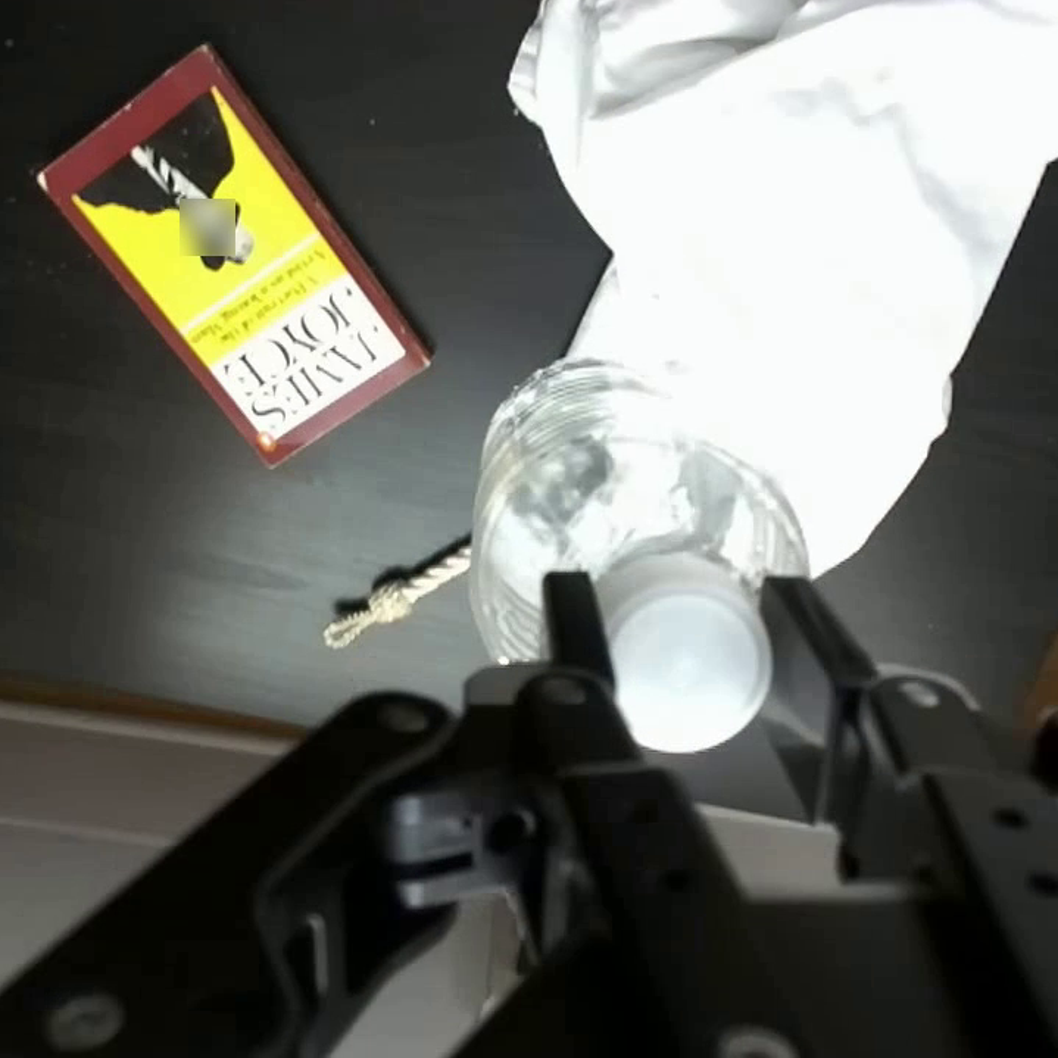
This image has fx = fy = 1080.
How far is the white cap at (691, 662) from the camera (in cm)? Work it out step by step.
Real size ≈ 3.0 cm
Endpoints: (671, 554), (707, 748)
Size in the image = √((707 - 671)² + (748 - 554)²) = 197 px
Distance = focal length · real size / size in the image = 1080 · 3.0 / 197 = 16.4 cm
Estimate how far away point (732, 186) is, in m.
0.47
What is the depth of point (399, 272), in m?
0.55
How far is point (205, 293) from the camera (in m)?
0.54
